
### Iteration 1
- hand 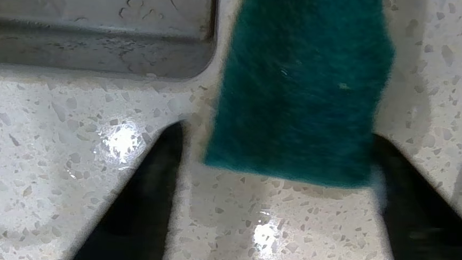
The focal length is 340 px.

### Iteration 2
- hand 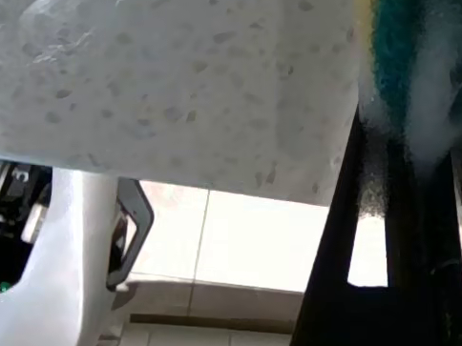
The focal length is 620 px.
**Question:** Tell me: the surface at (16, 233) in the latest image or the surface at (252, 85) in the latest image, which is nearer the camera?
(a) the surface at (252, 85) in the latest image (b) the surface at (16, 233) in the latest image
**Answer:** a


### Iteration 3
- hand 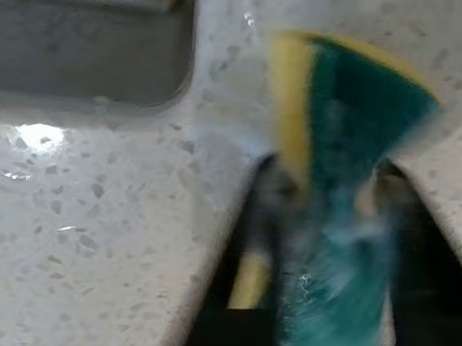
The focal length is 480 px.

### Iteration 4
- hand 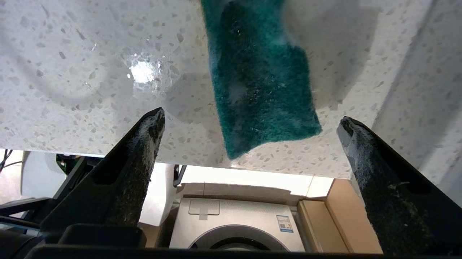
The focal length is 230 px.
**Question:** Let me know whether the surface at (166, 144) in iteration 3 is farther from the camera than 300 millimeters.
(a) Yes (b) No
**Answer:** b

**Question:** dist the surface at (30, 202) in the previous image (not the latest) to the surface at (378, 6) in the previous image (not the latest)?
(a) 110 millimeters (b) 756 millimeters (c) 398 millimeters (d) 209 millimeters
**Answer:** a

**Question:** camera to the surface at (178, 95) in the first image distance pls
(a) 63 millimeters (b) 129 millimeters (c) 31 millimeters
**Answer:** b

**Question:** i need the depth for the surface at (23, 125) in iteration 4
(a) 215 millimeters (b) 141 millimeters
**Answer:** b

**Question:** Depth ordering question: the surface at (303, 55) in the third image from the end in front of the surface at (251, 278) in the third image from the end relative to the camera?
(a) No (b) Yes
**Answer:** b

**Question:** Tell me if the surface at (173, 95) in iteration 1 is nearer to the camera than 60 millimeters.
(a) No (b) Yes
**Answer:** a

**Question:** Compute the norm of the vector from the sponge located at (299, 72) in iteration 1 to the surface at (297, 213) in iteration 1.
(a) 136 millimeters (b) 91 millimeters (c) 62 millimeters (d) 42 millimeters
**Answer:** c

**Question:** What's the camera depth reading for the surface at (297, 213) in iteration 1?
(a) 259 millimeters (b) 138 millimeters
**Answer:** b

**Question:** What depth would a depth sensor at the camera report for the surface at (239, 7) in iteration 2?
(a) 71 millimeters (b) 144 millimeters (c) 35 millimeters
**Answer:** b

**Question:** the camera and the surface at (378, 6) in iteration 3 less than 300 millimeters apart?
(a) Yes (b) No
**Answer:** a

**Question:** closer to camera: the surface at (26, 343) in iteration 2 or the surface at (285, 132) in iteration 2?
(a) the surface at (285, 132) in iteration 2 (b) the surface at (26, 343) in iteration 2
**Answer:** a

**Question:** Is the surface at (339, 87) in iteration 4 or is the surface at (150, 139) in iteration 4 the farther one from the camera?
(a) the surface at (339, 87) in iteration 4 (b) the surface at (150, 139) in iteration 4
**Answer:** a

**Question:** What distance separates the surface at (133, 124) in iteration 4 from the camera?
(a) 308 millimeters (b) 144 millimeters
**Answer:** b

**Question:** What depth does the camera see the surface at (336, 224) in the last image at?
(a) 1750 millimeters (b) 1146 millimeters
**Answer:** b

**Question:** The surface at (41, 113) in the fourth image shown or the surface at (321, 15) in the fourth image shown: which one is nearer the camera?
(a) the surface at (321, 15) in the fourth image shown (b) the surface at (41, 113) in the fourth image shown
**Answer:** a

